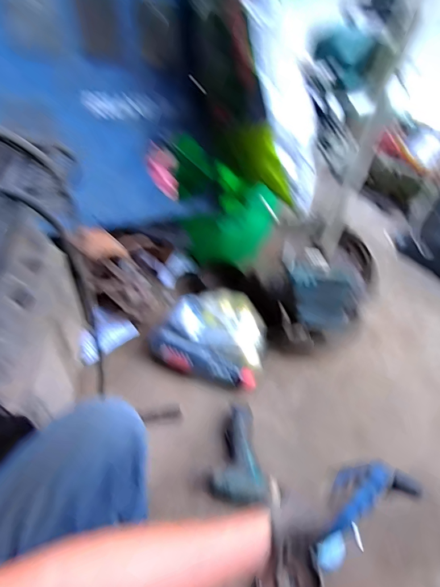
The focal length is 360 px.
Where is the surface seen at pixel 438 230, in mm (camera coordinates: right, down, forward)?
(738, -212, 1207)

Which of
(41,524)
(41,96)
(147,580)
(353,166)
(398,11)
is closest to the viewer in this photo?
(147,580)

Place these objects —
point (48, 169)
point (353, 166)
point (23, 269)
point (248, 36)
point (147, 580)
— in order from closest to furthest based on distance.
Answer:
point (147, 580), point (48, 169), point (23, 269), point (248, 36), point (353, 166)

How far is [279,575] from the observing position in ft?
2.10

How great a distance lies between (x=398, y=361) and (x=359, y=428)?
0.819 ft

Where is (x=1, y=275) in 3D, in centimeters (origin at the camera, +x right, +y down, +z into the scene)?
(-28.3, -2.3, 46.2)

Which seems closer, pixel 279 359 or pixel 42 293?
pixel 42 293

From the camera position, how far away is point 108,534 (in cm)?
32.4

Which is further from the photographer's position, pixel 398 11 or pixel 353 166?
pixel 353 166

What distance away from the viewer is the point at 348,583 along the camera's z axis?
642 mm

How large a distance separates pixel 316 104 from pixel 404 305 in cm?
65.1

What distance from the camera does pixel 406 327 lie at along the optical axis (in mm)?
1110

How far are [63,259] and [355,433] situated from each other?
0.77 metres

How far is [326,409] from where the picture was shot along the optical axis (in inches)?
35.75

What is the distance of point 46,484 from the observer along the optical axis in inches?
14.20

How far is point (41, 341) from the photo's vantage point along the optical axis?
1.768 feet

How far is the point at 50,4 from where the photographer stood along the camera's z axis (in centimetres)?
65.3

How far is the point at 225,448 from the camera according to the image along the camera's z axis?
2.626 feet

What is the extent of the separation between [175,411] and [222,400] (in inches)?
4.57

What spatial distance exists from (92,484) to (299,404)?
2.100 ft

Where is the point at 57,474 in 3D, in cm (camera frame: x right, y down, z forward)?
(-16.7, 18.5, 36.7)

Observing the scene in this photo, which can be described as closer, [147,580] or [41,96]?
[147,580]

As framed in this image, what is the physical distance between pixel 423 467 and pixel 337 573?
0.37 meters
